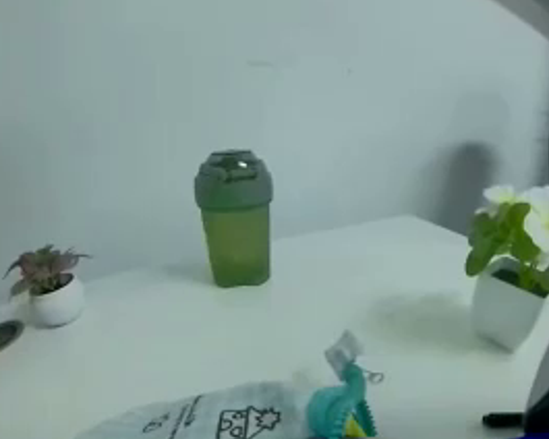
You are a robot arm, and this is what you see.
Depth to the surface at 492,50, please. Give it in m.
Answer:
It's 0.712 metres away.
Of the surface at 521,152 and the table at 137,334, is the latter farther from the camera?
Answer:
nope
